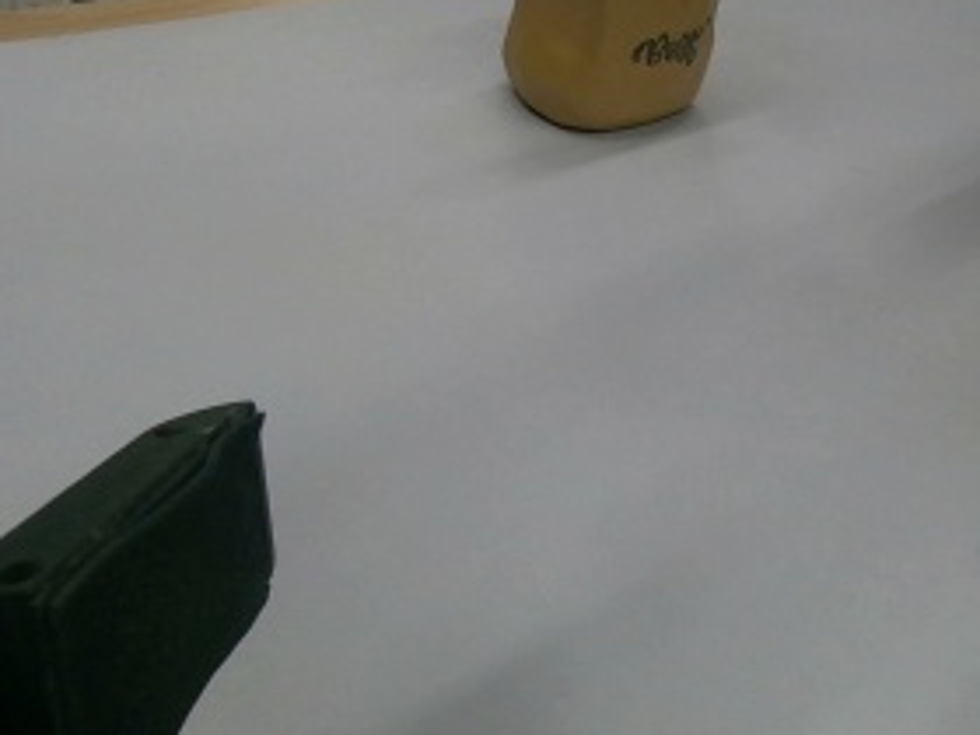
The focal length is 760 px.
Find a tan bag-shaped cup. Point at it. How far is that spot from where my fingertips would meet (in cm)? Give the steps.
Where the fingertips would meet: pixel (611, 435), depth: about 11.4 cm
Tan bag-shaped cup: pixel (610, 36), depth: about 27.5 cm
Forward = object depth - fingertip depth = 27.5 - 11.4 = 16.1 cm
Right of the fingertips: about 1.4 cm
Down from the fingertips: about -13.4 cm
Total distance = sqrt(forward^2 + right^2 + down^2) = sqrt(16.1^2 + 1.4^2 + (-13.4)^2) = 21.0 cm
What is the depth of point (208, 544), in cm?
7.6
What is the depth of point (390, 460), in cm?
18.0
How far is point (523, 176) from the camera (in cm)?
27.6
